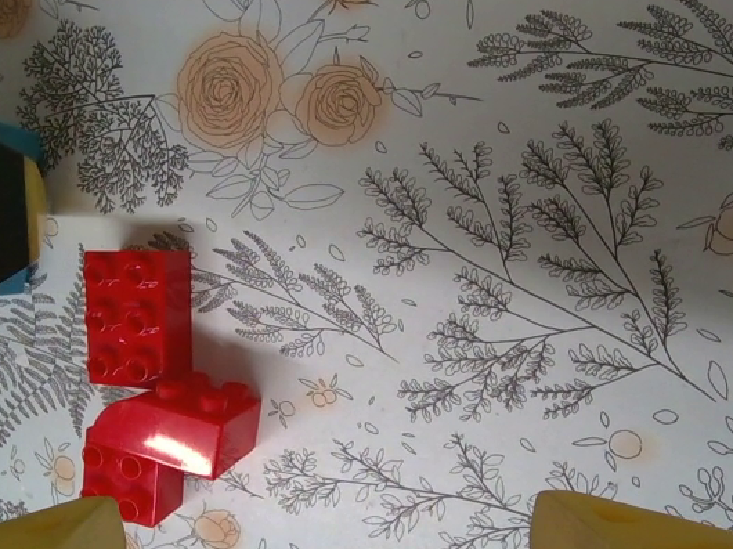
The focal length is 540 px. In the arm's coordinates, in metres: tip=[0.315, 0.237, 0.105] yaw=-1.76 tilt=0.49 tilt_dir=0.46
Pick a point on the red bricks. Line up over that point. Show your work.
Red bricks: at (158, 425)
Where the gripper would land: (407, 404)
Offset right in the picture ≈ -0.075 m
Offset up in the picture ≈ -0.004 m
Picture right, in the arm's axes = (cos(yaw), sin(yaw)) = (cos(-1.76), sin(-1.76)) = (-0.188, -0.982)
Picture up, in the arm's axes = (-sin(yaw), cos(yaw)) = (0.982, -0.188)
Move = offset right · picture right + offset up · picture up = -0.075 · (-0.188, -0.982) + (-0.004) · (0.982, -0.188) = (0.010, 0.074) m
Target = tip + move = (0.315, 0.237) + (0.010, 0.074) = (0.325, 0.311) m
Distance to move = √(0.010² + 0.074²) = 0.075 m
Already lined up (within 0.02 m)? 0.075 ≥ 0.02, so no
